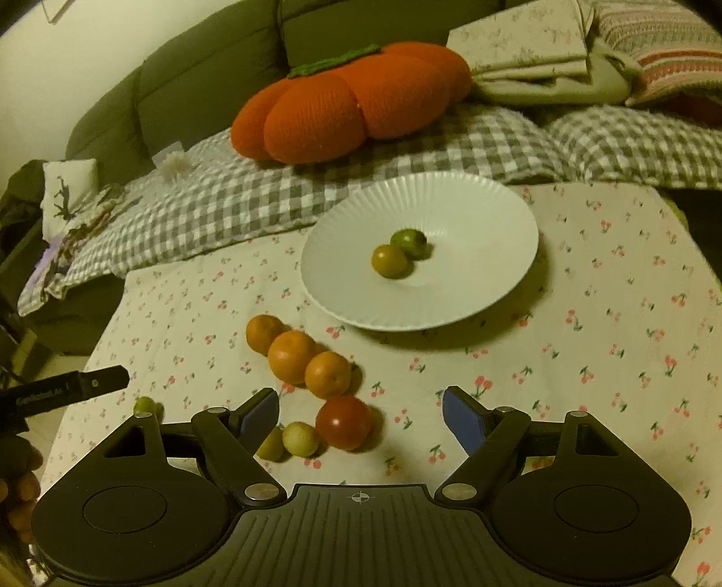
The scene depth at the point at column 232, row 245 is forty-four centimetres.
The scene depth at the point at column 548, row 207 is thirty centimetres.
The scene depth at the point at column 300, row 317 is thirty-one centimetres.
The scene depth at the point at column 615, row 430 is sixteen centimetres.
The scene depth at the point at column 386, row 260 is thirty centimetres.
The scene depth at the point at column 386, row 137 is thirty-seven centimetres.
The actual distance between the point at column 615, row 430 and the point at column 300, row 317 is close to twenty-eight centimetres.
